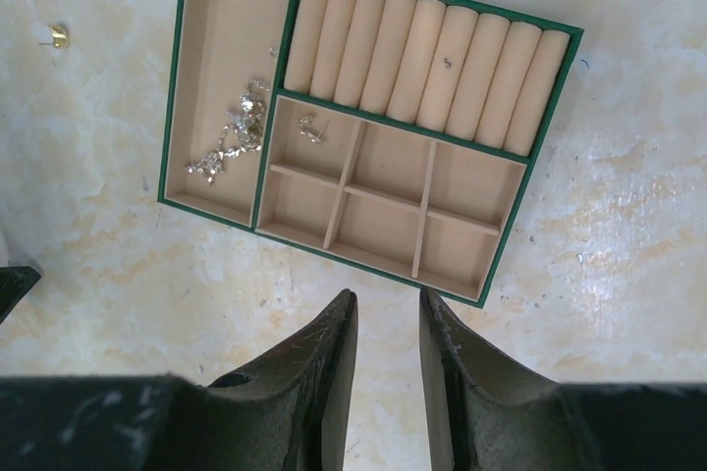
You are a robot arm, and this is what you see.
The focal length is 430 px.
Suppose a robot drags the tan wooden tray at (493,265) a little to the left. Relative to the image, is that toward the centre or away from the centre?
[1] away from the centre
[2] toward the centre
2
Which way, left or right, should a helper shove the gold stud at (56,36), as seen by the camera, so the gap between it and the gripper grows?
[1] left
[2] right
1
